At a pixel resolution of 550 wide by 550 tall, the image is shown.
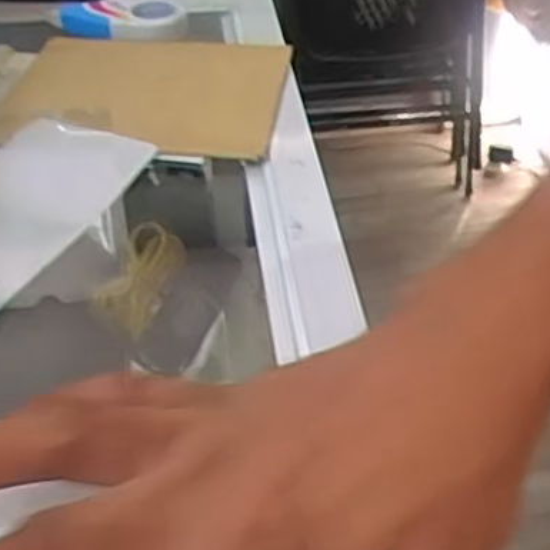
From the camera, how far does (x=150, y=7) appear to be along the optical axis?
0.548m

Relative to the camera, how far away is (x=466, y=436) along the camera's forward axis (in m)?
0.216

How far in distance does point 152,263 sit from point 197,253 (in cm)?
3.8

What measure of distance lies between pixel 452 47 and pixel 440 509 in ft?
6.482

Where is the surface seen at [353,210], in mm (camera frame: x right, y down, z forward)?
(200, -163, 2128)

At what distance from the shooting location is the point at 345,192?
2196mm

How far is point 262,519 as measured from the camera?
20.5 centimetres

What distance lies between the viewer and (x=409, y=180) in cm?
224.5

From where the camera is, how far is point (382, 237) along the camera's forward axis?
6.782 ft

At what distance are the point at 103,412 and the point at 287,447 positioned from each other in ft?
0.177

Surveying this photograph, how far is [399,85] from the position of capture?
82.96 inches

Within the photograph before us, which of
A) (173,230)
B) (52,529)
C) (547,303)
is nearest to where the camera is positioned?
(52,529)

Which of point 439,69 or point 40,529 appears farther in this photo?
point 439,69

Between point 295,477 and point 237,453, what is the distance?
1.8 cm

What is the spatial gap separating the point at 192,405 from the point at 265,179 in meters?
0.205

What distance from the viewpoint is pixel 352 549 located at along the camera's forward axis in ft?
0.663

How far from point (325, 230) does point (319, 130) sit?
6.052ft

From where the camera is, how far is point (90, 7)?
0.550m

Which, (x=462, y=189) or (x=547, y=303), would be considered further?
(x=462, y=189)

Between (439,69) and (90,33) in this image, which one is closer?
(90,33)

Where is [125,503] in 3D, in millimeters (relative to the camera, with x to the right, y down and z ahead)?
(-38, 58, 214)

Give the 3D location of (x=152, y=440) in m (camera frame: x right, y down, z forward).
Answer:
(-0.033, 0.045, 0.229)

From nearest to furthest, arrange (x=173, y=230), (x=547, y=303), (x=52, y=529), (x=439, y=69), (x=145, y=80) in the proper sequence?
(x=52, y=529) → (x=547, y=303) → (x=145, y=80) → (x=173, y=230) → (x=439, y=69)
